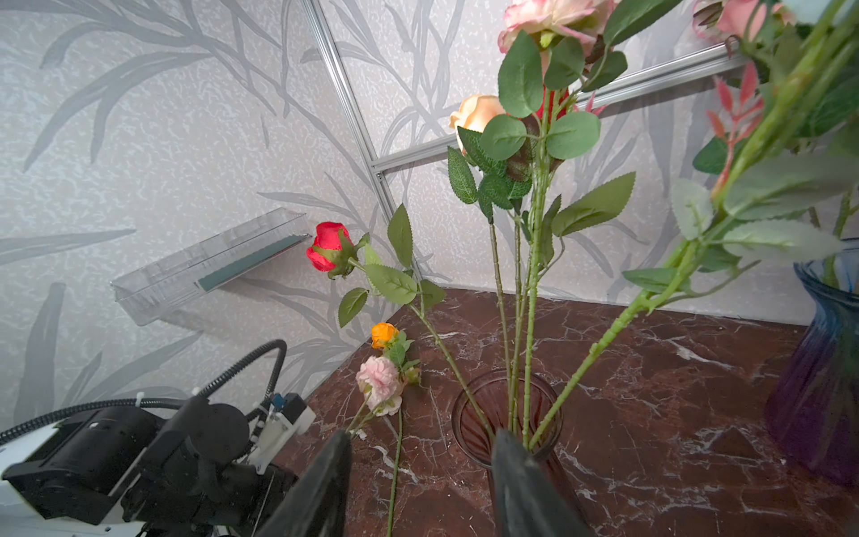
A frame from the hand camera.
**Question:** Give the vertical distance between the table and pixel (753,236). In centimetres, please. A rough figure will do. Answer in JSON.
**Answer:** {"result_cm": 38}

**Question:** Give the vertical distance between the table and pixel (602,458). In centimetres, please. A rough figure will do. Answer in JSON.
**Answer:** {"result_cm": 0}

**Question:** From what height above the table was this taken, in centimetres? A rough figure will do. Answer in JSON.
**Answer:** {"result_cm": 45}

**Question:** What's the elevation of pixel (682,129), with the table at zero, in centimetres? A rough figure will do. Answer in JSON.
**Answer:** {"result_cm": 30}

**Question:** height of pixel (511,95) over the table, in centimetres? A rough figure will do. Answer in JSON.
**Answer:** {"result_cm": 44}

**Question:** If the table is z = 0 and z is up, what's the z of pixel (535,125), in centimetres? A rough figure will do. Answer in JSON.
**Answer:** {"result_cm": 41}

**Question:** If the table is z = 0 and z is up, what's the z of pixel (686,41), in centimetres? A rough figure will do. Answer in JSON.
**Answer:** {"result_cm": 41}

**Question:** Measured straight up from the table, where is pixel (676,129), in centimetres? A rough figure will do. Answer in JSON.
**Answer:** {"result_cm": 30}

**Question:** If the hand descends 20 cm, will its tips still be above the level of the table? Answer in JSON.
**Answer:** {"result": true}

